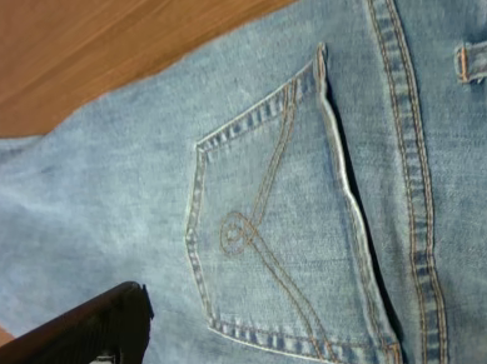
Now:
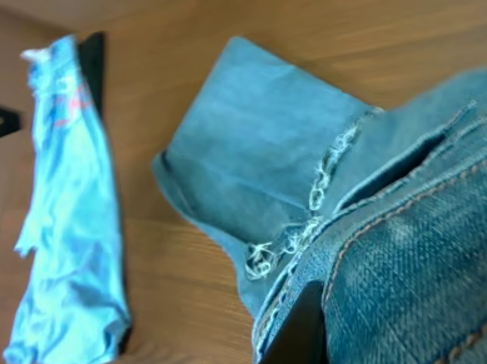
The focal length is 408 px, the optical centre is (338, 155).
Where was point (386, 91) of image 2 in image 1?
[115, 86]
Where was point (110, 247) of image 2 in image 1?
out of view
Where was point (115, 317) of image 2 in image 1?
out of view
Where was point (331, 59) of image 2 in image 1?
[64, 63]
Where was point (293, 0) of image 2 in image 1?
[22, 4]
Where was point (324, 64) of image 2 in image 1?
[61, 71]
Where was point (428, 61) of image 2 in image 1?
[145, 36]
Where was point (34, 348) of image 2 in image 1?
out of view
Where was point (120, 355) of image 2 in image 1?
out of view
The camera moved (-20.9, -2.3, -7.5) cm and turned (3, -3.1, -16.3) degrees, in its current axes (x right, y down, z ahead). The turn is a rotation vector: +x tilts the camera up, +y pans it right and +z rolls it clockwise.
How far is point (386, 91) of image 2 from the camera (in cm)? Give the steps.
In image 1: (115, 86)
Lens distortion: small
Without the rotation = (115, 86) rotated by (-3, 3.1, 16.3) degrees = (169, 55)
Shift in x = 169 - 386 = -217 px
Pixels from centre = 169 - 338 = -169 px
Depth = (focal length * move right - pixels from centre * move ahead) / shift = (408 * (-20.9) - (-169) * (-7.5)) / (-217) = (-8527.2 - 1267.5) / (-217) = -9794.7 / (-217) = 45.1 cm
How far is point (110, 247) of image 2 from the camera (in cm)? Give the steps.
In image 1: out of view, so can't triangulate
Depth ~ 61.7 cm
